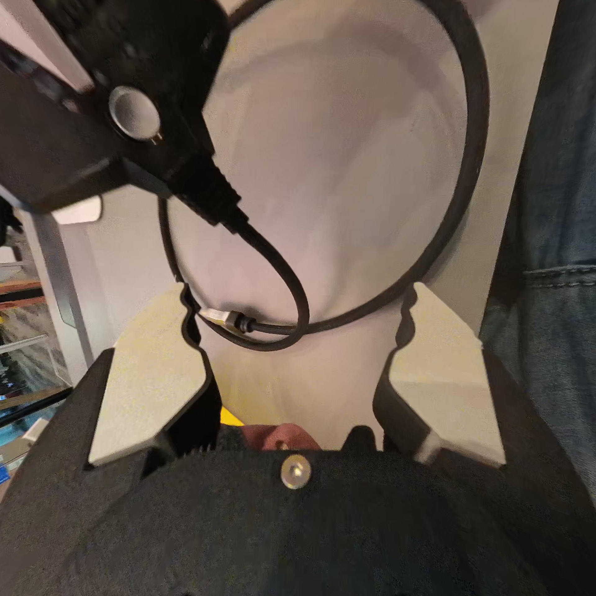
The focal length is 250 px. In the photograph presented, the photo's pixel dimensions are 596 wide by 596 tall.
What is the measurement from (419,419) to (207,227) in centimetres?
22.4

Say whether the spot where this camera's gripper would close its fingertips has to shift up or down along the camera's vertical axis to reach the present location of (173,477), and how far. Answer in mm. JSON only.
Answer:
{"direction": "down", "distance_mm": 45}

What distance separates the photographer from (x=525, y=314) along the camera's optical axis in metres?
0.15

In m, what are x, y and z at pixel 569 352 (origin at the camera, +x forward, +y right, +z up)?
(0.138, 0.150, -0.030)

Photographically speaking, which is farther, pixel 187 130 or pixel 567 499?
pixel 187 130

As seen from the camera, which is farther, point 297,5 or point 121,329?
point 121,329

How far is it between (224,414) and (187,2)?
302 mm

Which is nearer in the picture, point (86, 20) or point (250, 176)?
point (86, 20)

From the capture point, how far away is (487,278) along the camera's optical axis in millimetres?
131

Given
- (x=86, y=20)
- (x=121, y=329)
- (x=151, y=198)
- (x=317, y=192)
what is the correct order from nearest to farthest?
(x=86, y=20) → (x=317, y=192) → (x=151, y=198) → (x=121, y=329)

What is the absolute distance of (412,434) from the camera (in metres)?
0.06

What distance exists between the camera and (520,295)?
0.518 ft

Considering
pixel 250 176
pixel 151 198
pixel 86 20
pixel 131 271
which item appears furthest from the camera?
pixel 131 271

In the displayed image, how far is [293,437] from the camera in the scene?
197mm

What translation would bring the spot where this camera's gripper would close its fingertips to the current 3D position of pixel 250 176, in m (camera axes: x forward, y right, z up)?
(0.049, -0.036, 0.083)

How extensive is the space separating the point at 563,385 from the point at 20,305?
3054 mm

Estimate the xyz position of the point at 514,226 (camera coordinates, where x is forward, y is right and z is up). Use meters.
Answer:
(0.154, 0.133, 0.044)

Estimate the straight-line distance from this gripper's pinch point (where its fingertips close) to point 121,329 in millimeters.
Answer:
364

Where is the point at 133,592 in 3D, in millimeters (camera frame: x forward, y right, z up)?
(36, -24, -43)

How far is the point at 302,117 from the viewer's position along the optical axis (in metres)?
0.16

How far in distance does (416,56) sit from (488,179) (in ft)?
0.23

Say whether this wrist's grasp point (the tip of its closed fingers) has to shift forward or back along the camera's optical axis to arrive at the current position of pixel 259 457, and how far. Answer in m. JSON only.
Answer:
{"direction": "back", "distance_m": 0.092}

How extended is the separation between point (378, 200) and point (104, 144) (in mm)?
131

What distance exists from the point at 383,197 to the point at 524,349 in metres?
0.13

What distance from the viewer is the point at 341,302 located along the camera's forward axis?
17.8 cm

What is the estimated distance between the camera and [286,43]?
0.15m

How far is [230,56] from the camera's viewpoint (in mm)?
176
